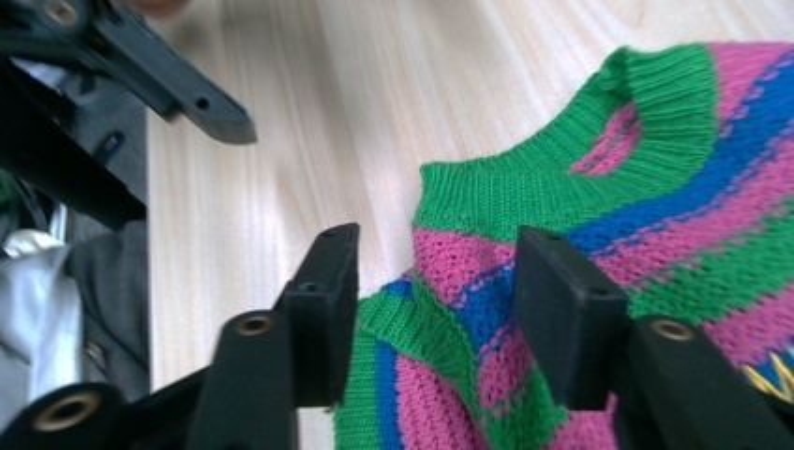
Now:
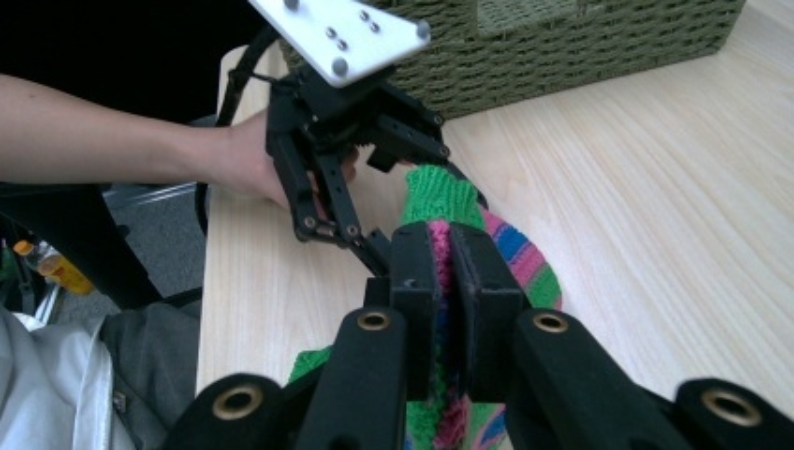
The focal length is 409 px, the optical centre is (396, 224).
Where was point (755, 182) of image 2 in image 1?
out of view
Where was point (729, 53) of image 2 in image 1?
out of view
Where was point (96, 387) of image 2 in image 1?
[57, 343]
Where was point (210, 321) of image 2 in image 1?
[168, 264]
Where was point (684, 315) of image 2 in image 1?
out of view
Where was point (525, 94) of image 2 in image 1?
out of view
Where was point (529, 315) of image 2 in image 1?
on the gripper
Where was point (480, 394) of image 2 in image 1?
on the gripper
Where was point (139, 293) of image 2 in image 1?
[120, 211]
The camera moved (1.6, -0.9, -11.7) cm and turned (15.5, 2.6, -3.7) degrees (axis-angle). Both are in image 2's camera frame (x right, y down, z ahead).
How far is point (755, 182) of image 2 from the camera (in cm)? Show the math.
Same point in image 1: out of view, so can't triangulate
Estimated depth ≈ 28.2 cm
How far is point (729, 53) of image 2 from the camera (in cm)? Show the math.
Same point in image 1: out of view, so can't triangulate
Estimated depth ≈ 36.1 cm
